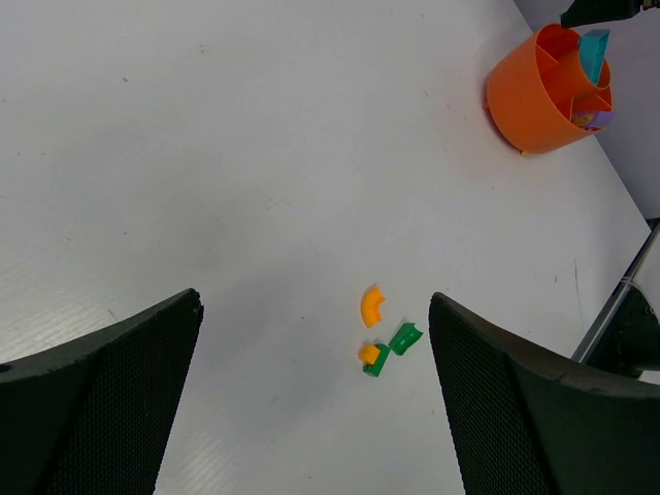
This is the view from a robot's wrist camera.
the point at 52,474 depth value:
2.9 in
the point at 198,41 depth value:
15.5 in
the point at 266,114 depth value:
16.2 in
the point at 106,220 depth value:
13.0 in
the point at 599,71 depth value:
18.9 in
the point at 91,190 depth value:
12.9 in
